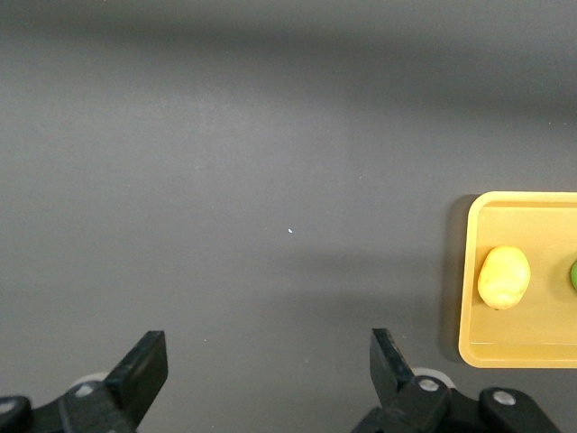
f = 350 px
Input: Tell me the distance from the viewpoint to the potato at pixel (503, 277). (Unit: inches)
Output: ~19.0 in
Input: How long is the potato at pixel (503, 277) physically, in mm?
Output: ~94 mm
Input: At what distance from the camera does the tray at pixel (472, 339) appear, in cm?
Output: ~54.0 cm
